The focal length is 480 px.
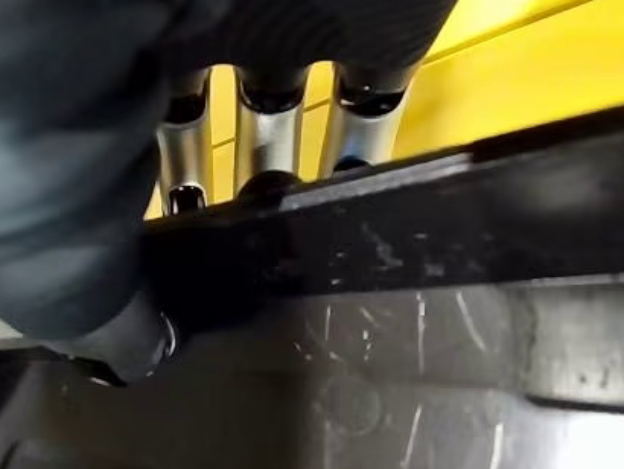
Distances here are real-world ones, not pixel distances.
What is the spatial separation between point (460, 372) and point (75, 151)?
0.06 m

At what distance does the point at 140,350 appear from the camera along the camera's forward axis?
9.2cm

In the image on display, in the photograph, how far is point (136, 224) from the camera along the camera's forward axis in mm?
72

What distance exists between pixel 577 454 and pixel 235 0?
7.6 cm

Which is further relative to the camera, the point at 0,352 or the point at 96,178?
the point at 0,352

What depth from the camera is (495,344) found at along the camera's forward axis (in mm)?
78

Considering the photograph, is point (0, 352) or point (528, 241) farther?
point (0, 352)

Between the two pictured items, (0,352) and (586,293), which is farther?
(0,352)

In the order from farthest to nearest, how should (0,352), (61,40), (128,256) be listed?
(0,352)
(128,256)
(61,40)

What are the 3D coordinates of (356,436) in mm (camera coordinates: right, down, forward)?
(7, 33, 79)

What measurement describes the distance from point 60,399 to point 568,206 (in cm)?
11.4

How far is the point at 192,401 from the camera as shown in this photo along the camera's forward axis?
3.71 inches

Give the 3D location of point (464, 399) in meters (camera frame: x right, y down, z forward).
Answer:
(0.023, 0.025, 0.076)

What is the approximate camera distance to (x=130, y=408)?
100mm

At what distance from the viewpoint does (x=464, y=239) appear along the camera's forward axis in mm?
79

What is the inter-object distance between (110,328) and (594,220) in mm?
77

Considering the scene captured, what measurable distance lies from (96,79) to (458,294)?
6.3 cm

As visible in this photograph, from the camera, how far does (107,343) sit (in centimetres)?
8.5

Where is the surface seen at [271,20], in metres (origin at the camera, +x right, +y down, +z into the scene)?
(-0.006, -0.032, 0.076)

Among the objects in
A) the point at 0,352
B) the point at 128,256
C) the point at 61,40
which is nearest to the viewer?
the point at 61,40

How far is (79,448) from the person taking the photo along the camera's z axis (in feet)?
0.33

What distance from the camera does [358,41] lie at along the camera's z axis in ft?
0.29

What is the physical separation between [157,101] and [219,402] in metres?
0.06
